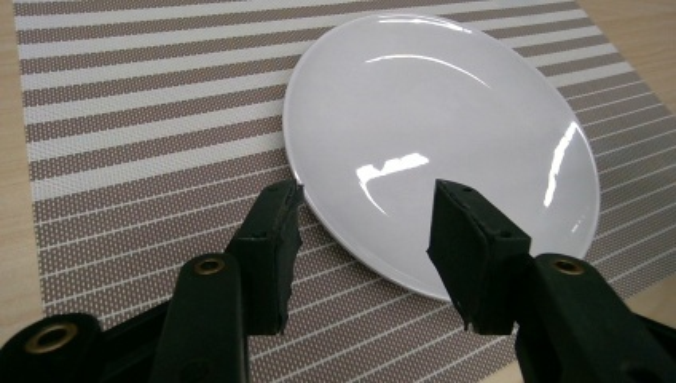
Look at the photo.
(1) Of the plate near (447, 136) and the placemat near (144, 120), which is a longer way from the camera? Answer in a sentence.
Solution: The more distant is the plate.
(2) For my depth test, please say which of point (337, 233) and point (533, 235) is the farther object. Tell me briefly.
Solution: Probably point (533, 235).
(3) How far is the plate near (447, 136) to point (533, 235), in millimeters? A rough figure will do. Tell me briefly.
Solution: Around 80 millimeters.
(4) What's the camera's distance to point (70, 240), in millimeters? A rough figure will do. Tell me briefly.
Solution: Looks like 160 millimeters.
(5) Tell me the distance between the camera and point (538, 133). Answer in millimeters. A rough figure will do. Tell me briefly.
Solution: Estimated at 240 millimeters.
